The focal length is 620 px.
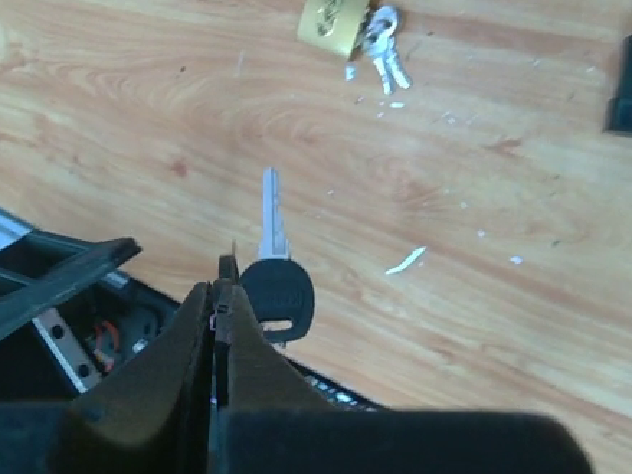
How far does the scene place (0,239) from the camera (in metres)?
0.65

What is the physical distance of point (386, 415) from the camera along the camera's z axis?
0.113 ft

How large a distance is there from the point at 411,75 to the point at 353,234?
0.12 m

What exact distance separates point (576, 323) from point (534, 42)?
6.70 inches

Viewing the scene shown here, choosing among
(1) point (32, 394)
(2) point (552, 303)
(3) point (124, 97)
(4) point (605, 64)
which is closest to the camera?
(1) point (32, 394)

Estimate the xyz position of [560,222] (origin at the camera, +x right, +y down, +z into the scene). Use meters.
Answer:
(0.145, -0.009, 0.389)

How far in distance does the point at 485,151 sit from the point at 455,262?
75 mm

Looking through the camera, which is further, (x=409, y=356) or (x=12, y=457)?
(x=409, y=356)

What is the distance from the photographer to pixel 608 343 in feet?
1.27

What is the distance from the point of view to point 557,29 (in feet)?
1.21

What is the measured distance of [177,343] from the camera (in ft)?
0.33

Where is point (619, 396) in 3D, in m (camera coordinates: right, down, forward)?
(0.179, 0.095, 0.392)

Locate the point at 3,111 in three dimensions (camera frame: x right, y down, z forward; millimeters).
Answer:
(-331, -132, 618)

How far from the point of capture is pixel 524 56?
0.38 meters

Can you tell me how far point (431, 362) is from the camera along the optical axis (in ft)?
1.46

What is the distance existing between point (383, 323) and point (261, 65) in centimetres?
21.2

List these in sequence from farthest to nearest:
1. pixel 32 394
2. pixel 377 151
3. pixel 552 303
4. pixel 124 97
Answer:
pixel 124 97, pixel 377 151, pixel 552 303, pixel 32 394

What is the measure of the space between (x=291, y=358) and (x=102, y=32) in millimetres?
330

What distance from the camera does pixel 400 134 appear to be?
0.42 m

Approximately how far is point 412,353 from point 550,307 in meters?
0.10

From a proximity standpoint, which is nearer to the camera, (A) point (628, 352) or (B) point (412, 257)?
(A) point (628, 352)

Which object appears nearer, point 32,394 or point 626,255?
point 32,394

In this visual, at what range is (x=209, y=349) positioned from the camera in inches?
4.10
